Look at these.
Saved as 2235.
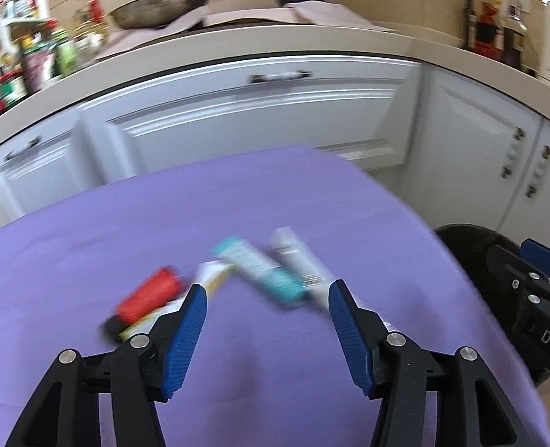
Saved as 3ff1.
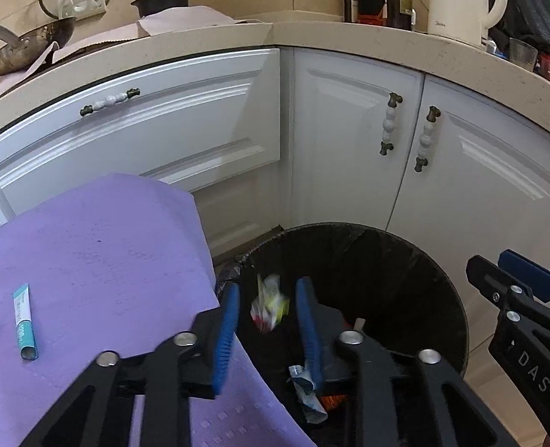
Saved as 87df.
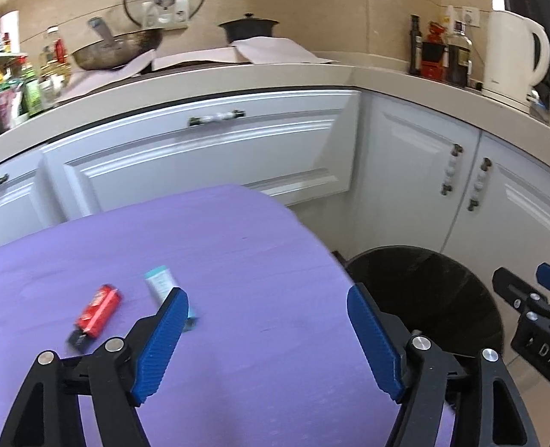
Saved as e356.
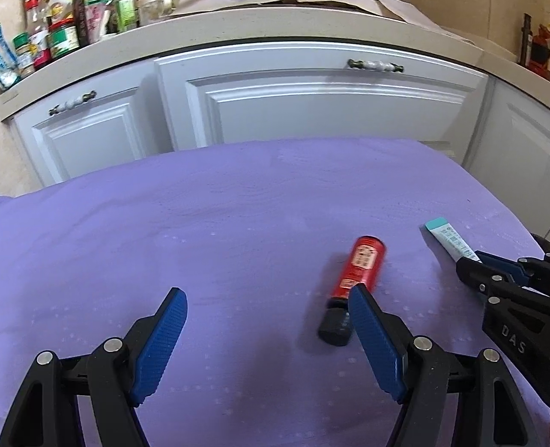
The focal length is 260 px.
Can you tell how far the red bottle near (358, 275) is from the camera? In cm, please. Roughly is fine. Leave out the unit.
15
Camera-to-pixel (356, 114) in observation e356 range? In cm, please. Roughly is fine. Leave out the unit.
48
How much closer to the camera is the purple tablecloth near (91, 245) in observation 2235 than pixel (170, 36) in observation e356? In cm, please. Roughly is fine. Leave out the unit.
11
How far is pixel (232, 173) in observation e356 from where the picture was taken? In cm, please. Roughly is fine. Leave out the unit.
25
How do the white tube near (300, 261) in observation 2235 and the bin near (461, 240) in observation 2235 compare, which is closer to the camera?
white tube
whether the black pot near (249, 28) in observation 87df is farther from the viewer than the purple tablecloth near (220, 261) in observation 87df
Yes
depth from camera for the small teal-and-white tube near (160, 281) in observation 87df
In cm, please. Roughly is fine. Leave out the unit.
23
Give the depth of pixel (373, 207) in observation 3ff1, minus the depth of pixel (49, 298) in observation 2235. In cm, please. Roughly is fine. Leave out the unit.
37
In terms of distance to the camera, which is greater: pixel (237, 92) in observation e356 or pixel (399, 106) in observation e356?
pixel (399, 106) in observation e356
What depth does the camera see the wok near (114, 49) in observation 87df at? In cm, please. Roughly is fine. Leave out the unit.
48
